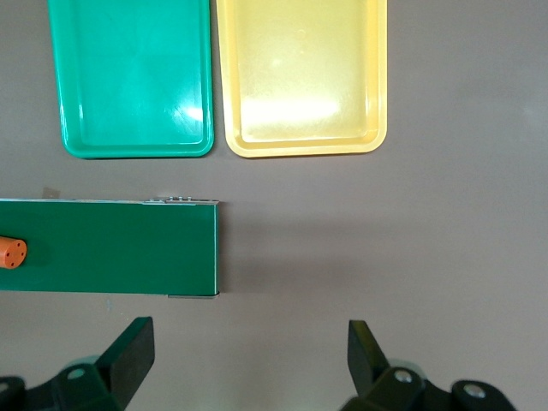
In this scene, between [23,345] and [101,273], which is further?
[23,345]

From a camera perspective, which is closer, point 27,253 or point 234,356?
point 27,253

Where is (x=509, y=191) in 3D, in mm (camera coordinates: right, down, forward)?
(411, -27, 580)

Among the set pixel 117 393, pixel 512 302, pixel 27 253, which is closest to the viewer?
pixel 117 393

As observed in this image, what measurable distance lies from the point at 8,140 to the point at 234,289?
471mm

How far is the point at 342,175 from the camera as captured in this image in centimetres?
57.6

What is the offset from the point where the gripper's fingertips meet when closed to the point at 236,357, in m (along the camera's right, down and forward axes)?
(-0.064, 0.226, 0.461)

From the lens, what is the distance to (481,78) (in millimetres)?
552

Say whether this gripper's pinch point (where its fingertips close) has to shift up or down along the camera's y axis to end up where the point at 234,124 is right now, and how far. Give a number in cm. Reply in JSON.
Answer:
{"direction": "up", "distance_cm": 19.8}

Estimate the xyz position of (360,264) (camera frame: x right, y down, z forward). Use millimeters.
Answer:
(153, 103, 598)

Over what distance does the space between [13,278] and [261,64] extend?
0.536m

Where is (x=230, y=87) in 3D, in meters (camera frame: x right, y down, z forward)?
(-0.075, -0.197, 0.546)

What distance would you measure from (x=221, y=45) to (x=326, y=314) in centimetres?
50.1

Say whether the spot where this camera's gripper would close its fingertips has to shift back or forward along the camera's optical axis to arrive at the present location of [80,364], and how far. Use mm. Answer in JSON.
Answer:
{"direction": "back", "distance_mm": 54}

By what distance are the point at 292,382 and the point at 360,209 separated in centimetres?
35.6

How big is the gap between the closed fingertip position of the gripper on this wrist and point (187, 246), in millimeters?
388

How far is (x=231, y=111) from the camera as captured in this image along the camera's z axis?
551 mm

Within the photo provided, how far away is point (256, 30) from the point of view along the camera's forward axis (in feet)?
1.782

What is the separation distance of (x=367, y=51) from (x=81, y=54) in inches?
18.79

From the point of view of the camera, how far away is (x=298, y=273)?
1.971 ft

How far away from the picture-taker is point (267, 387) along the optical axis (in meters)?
0.634

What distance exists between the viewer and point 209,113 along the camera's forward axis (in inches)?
21.68

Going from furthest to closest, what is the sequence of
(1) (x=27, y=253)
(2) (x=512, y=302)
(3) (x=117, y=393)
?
(2) (x=512, y=302) > (1) (x=27, y=253) > (3) (x=117, y=393)

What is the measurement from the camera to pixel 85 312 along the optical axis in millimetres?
613

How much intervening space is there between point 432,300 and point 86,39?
0.757m

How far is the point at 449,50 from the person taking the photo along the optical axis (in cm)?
54.6

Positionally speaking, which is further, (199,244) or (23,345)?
(23,345)
